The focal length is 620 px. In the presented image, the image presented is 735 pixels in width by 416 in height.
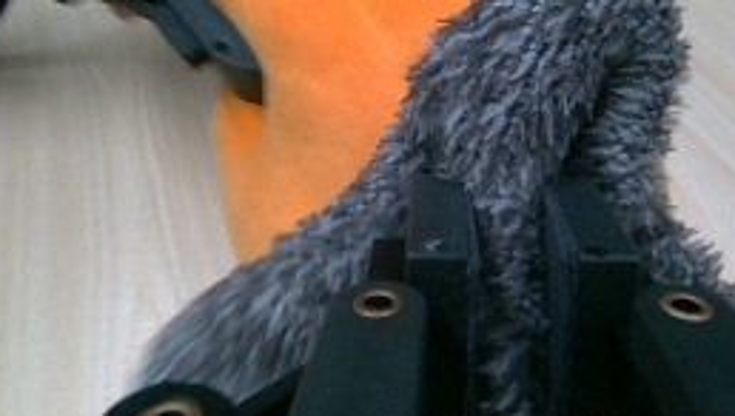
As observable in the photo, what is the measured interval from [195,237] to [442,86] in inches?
6.98

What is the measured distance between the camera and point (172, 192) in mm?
265

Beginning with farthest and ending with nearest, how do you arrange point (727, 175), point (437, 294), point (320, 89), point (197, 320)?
point (727, 175) → point (320, 89) → point (197, 320) → point (437, 294)

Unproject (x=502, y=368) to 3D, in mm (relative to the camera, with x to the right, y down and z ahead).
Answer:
(18, 21, 80)

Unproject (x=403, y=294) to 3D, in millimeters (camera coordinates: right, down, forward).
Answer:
(4, 9, 69)

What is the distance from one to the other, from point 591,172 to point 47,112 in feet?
0.959

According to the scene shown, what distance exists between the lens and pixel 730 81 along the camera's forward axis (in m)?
0.252

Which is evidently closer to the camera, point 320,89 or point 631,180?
point 631,180

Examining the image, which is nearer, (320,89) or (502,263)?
(502,263)

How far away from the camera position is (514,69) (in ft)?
0.284

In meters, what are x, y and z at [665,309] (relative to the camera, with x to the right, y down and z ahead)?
(0.032, 0.011, 0.065)

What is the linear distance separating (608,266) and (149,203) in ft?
0.743

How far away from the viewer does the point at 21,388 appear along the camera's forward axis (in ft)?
0.720

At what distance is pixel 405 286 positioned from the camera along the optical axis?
7.0 centimetres

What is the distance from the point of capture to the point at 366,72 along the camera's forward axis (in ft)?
0.385

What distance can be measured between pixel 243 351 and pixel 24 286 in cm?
18.8

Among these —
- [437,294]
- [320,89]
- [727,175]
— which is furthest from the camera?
[727,175]

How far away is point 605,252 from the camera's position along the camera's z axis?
0.070 meters

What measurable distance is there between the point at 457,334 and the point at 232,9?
0.375 ft

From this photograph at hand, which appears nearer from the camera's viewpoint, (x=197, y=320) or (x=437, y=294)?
(x=437, y=294)

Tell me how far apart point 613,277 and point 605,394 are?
1.6 cm

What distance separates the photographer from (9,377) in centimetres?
22.3

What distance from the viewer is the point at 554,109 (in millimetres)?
86
